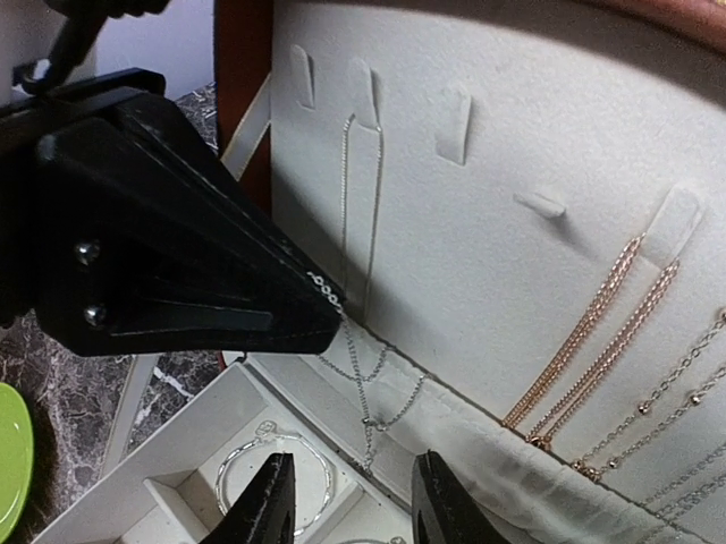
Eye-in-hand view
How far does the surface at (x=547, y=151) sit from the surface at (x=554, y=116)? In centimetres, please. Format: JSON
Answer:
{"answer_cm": 0.8}
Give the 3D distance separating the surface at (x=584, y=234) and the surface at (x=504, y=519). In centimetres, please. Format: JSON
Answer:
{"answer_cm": 12.0}
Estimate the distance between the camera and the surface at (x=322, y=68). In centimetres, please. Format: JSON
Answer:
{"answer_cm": 10.0}
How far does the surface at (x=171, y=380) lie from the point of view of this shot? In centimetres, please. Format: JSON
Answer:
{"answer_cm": 24.5}
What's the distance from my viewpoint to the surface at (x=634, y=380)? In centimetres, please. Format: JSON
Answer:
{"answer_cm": 7.4}
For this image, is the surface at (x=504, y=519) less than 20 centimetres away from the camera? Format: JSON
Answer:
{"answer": true}
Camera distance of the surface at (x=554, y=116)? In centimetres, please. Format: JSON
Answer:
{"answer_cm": 6.6}
